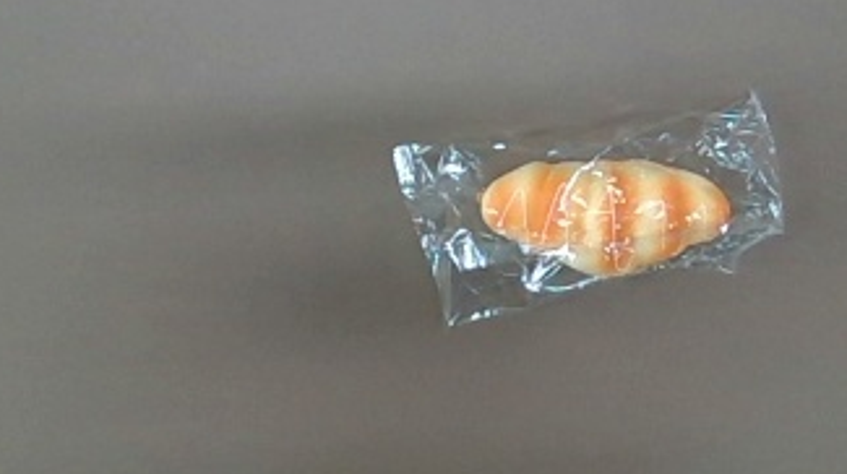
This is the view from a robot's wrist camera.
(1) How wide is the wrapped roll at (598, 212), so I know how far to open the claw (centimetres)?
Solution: 6.3 cm
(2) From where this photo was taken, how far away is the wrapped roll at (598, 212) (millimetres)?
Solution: 531 mm
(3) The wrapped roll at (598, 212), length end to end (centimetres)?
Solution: 13.3 cm
